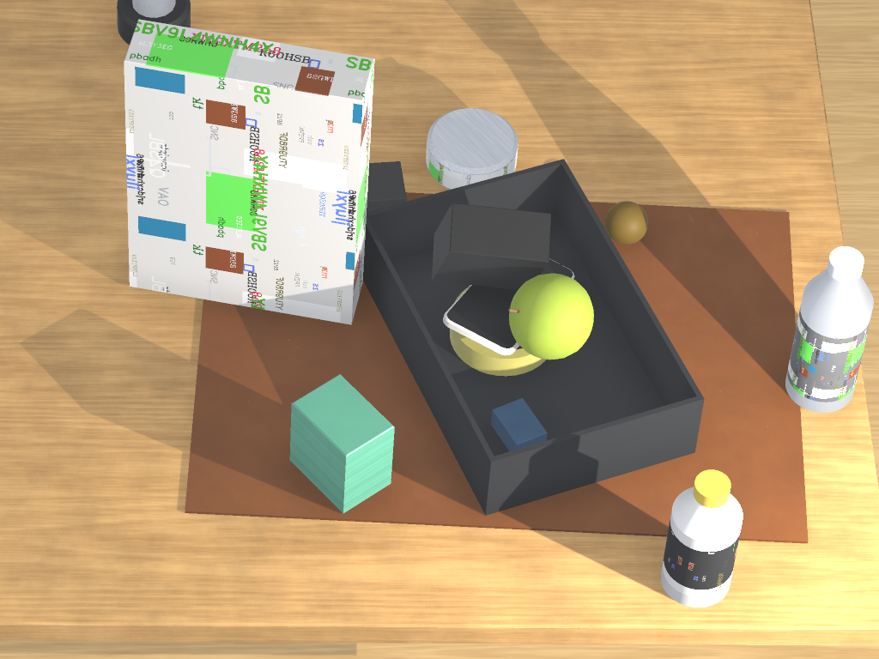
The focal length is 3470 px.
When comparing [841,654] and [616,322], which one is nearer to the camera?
[616,322]

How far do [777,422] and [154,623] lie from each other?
0.59 meters

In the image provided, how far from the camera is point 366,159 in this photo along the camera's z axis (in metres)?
3.00

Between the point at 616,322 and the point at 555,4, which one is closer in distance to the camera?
the point at 616,322

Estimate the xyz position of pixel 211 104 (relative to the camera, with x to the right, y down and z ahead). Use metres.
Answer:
(-0.193, -0.191, 2.931)

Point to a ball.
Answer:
[626,222]

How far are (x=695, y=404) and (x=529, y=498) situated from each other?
16.5 centimetres

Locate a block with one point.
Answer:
(518, 426)

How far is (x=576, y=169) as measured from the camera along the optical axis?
325.8 centimetres

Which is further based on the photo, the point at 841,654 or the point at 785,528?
the point at 841,654

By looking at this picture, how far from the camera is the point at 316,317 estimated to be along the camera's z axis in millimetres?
3115

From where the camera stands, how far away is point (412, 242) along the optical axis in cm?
315.4

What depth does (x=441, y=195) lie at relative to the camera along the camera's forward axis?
3122mm

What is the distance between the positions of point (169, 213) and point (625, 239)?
42.8 centimetres

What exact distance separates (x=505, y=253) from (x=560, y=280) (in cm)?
5.4

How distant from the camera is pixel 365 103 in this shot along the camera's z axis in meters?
2.92

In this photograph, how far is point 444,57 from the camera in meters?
3.34

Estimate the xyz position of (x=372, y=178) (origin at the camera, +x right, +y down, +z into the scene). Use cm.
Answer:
(-6.1, -13.9, 319.0)

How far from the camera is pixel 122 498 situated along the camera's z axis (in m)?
2.98
